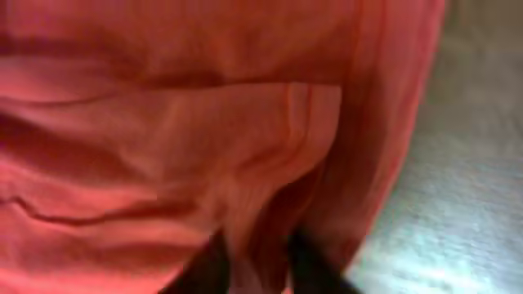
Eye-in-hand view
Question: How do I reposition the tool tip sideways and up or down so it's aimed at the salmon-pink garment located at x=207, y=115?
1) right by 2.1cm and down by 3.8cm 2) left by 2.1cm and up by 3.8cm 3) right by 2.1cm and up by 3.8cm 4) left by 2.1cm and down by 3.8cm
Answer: 2

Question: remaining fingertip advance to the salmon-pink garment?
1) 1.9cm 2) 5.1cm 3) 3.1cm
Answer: 3

